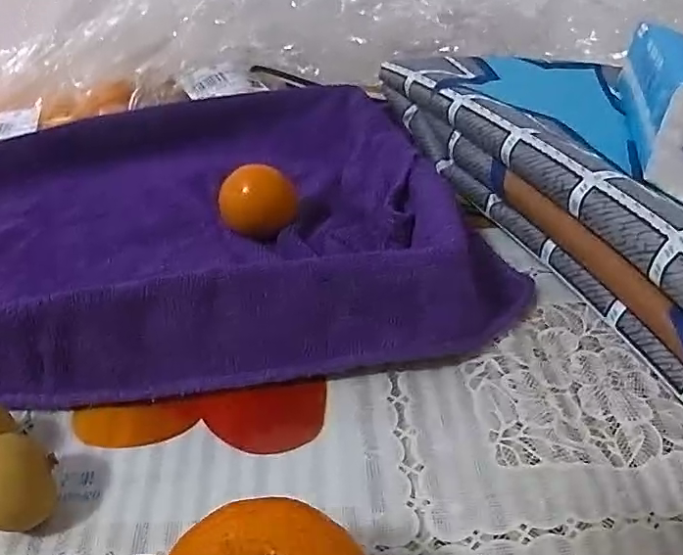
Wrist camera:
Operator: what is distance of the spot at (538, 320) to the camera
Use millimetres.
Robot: 215 millimetres.
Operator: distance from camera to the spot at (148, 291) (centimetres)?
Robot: 17.3 centimetres.
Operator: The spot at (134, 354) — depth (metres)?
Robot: 0.177 metres.
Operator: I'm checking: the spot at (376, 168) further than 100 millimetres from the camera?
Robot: Yes.
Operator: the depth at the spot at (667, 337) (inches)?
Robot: 7.1 inches.
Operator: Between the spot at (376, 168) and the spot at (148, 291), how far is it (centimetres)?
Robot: 11.7 centimetres.
